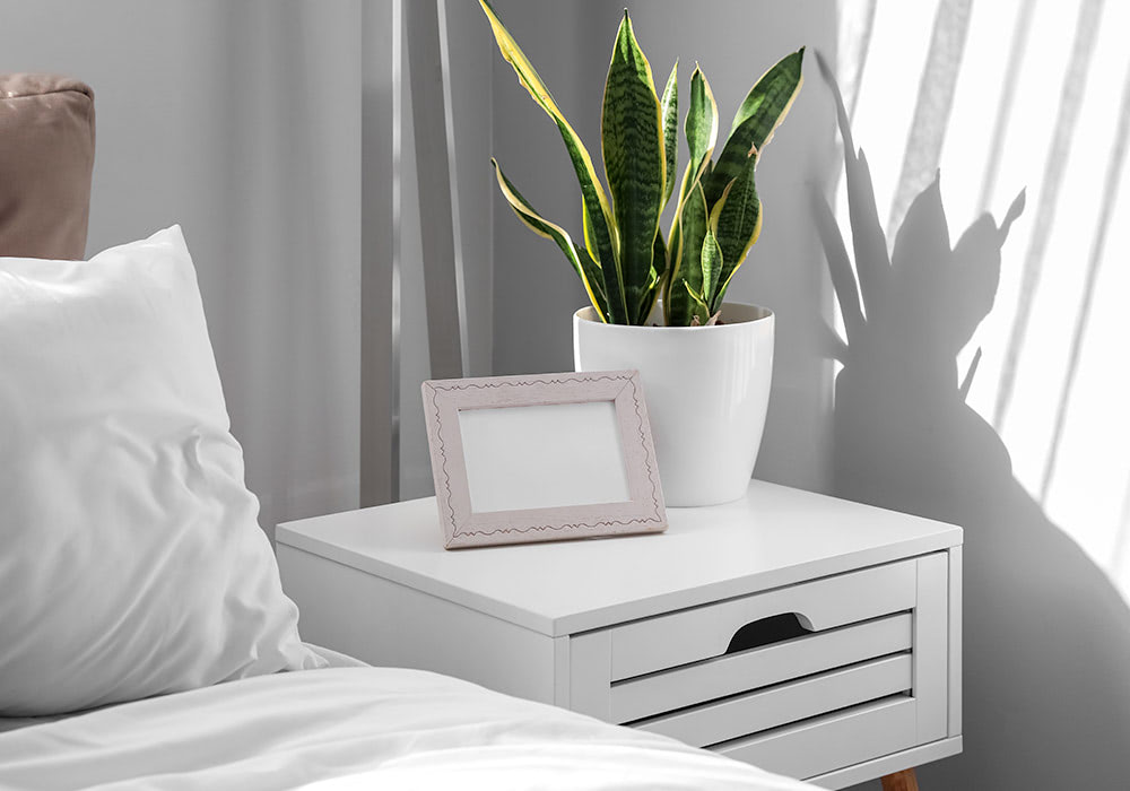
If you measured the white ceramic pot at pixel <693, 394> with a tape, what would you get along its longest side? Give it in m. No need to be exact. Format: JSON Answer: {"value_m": 0.2}
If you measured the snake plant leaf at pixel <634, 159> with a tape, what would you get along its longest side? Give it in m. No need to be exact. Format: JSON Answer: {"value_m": 0.3}
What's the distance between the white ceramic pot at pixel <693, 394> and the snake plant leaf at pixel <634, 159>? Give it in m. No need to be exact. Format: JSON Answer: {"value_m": 0.2}
